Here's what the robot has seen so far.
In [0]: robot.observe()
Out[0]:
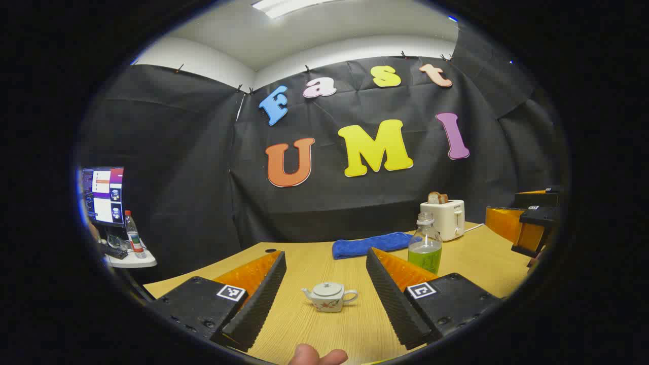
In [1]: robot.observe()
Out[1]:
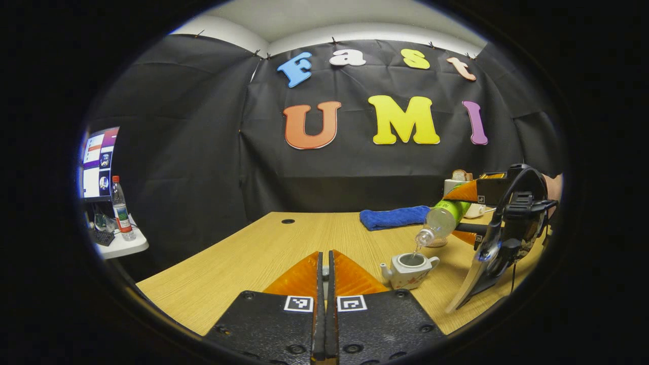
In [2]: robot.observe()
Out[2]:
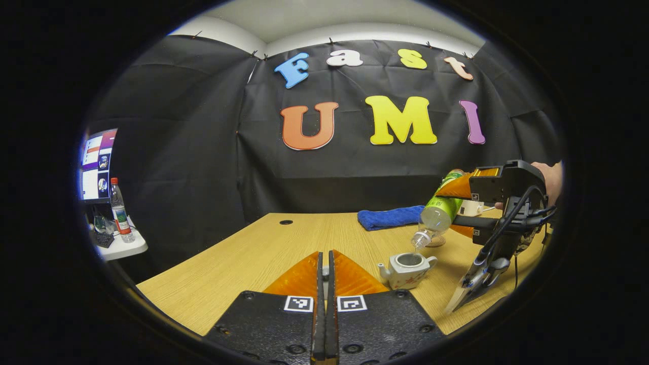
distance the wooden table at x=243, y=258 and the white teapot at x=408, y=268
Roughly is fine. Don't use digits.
Thirty-four centimetres.

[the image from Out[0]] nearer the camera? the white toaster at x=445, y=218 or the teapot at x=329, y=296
The teapot.

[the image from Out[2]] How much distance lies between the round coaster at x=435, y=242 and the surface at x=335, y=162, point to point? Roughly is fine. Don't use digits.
Fifty-six centimetres.

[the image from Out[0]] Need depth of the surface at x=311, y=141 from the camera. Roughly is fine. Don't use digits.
Eighty-seven centimetres.

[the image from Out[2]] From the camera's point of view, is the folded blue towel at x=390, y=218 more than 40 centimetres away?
Yes.

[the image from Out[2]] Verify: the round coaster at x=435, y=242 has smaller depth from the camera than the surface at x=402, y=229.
Yes.

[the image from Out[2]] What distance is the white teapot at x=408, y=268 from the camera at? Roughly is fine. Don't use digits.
Seventeen centimetres.

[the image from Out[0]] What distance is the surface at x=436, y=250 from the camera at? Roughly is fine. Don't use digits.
Eighteen centimetres.

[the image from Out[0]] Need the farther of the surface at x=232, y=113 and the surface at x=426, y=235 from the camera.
The surface at x=232, y=113.

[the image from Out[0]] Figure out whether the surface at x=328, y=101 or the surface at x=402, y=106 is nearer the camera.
The surface at x=402, y=106.

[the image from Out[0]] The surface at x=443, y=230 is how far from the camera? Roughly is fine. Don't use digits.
Forty-five centimetres.

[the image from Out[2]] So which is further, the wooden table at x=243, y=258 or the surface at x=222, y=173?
The surface at x=222, y=173.

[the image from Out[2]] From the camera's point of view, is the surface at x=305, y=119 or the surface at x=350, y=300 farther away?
The surface at x=305, y=119.

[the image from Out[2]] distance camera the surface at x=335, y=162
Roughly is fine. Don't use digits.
Seventy-four centimetres.

